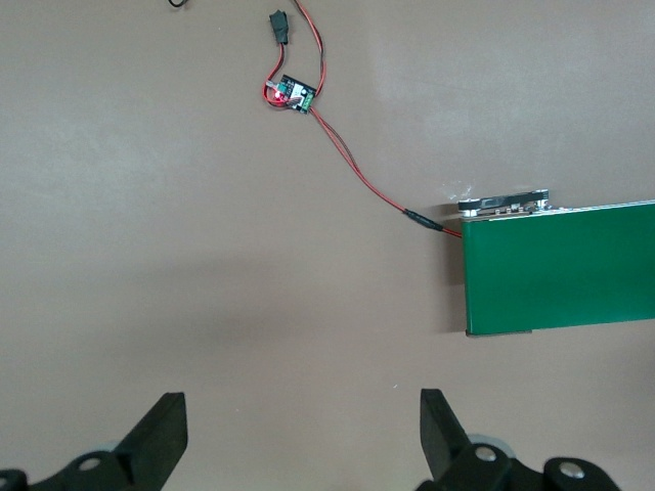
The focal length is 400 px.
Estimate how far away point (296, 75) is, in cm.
53.1
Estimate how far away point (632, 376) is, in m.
0.590
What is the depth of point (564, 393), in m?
0.599
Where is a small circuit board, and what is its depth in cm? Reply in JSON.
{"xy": [292, 89], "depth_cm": 52.4}
